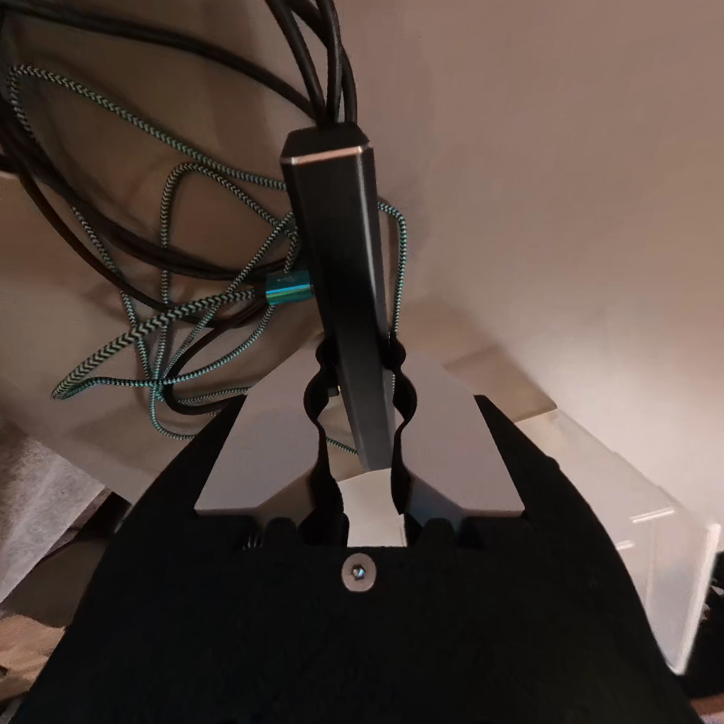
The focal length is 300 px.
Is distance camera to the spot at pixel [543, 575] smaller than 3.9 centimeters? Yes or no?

No

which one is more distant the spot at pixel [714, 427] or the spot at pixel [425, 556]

The spot at pixel [714, 427]

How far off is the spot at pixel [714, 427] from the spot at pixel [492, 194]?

Approx. 27.6 centimeters

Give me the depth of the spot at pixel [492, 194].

Approx. 16.0 centimeters

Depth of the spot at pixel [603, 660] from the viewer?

Approx. 4.1 centimeters

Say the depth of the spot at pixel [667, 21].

Approx. 12.9 centimeters

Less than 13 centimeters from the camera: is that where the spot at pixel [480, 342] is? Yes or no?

No

